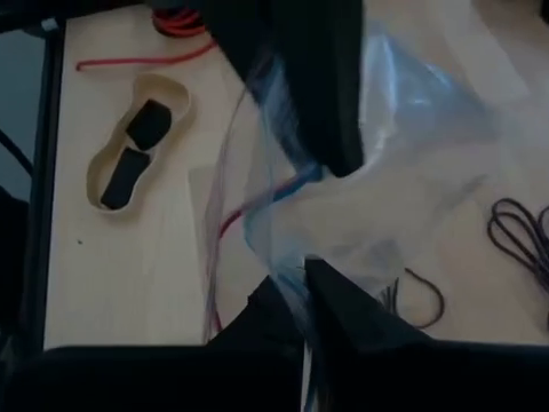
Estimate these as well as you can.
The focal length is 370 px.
Find out if the spot at pixel 436,231 is farther than 50 cm from the camera
Yes or no?
No.
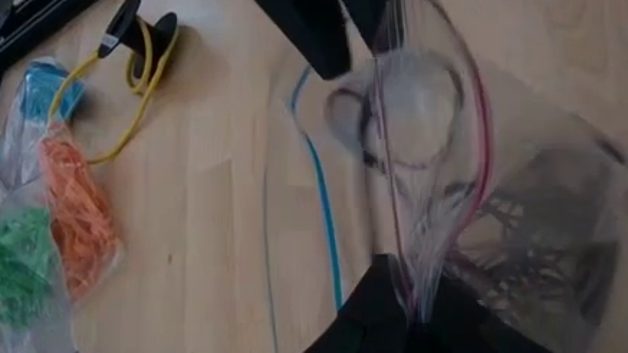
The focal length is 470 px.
Find out if the spot at pixel 584,157 is farther than 12 cm from the camera
Yes or no?
Yes.
